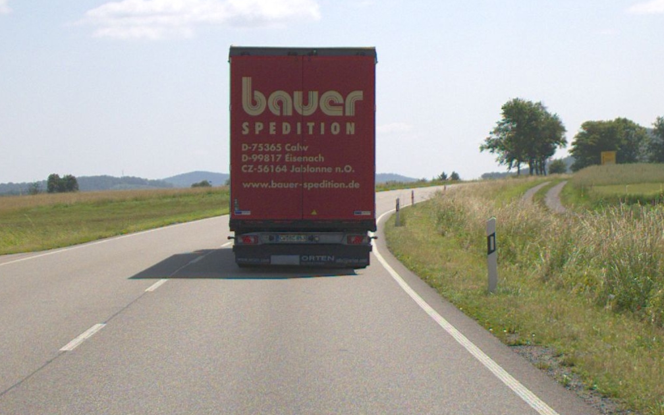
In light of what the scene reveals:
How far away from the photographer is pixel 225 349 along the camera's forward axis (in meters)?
21.2

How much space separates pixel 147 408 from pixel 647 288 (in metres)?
12.9

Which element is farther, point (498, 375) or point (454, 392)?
point (498, 375)

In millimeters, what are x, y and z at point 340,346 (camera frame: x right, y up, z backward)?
(79, -1315, -21588)

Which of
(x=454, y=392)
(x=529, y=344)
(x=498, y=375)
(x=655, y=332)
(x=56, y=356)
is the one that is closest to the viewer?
(x=454, y=392)

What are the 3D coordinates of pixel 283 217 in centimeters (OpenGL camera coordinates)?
(-83, -16, -3853)

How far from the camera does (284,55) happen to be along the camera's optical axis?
38.5 m

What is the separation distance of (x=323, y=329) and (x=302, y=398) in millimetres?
7976

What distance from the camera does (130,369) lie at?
1870 centimetres

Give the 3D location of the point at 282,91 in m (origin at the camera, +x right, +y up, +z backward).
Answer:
(-0.85, 1.95, -38.43)

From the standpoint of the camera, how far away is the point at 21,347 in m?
21.2

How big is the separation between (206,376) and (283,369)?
1057 mm

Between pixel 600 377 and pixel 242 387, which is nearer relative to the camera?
pixel 242 387

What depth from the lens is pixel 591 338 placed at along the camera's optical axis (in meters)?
22.7

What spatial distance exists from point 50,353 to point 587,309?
9.16 m

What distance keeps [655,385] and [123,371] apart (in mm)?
4355

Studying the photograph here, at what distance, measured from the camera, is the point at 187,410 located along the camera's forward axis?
15.4 meters

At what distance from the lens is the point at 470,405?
16029mm

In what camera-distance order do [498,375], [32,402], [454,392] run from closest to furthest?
[32,402]
[454,392]
[498,375]

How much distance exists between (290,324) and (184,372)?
21.0 ft

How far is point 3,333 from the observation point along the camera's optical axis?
2337 cm

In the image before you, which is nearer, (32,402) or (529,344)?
(32,402)

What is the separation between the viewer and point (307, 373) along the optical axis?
61.1ft
